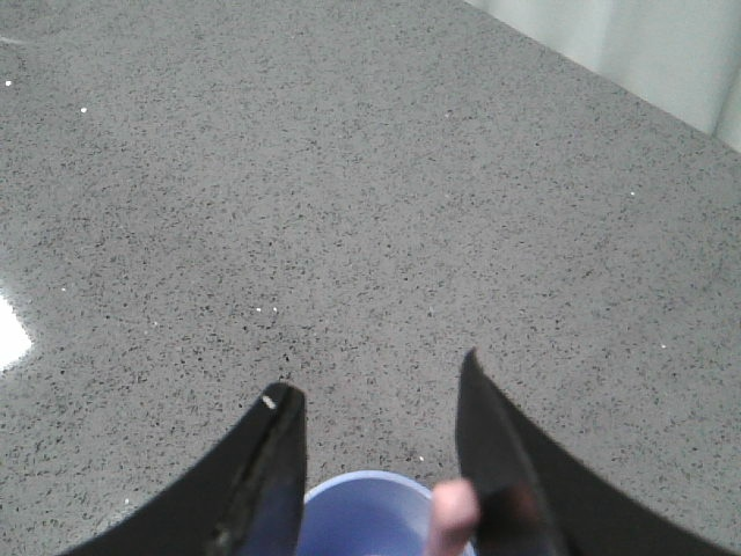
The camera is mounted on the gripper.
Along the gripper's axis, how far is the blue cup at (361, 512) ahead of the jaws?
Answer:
3.5 in.
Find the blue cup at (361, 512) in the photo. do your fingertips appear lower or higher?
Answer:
Higher.
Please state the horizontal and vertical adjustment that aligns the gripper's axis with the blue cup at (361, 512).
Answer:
Left 0.2 in, down 4.3 in.
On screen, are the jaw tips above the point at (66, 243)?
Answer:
No.
